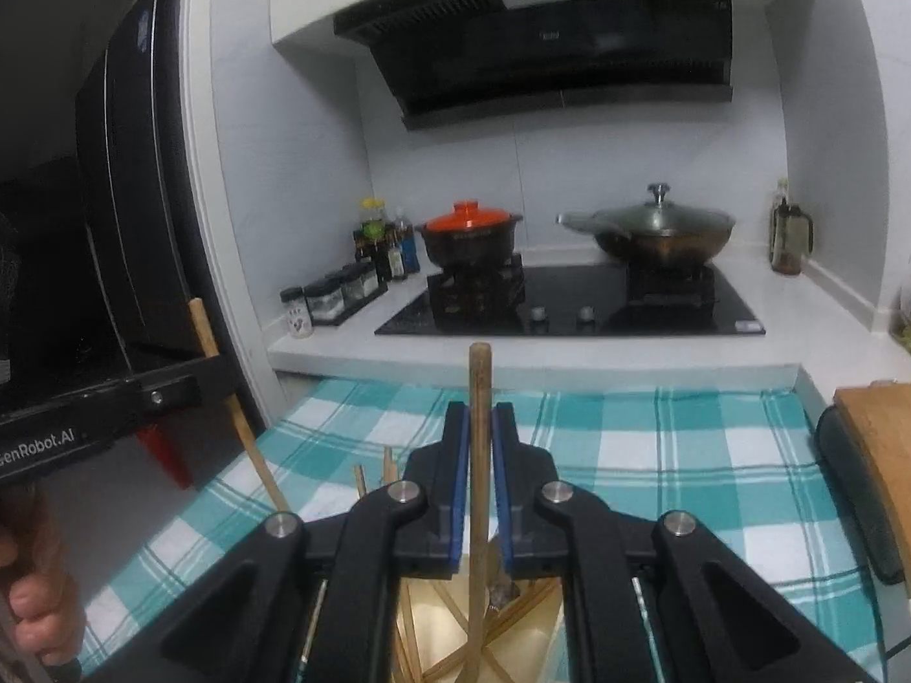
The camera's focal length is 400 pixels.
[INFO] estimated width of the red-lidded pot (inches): 7.9
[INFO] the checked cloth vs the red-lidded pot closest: checked cloth
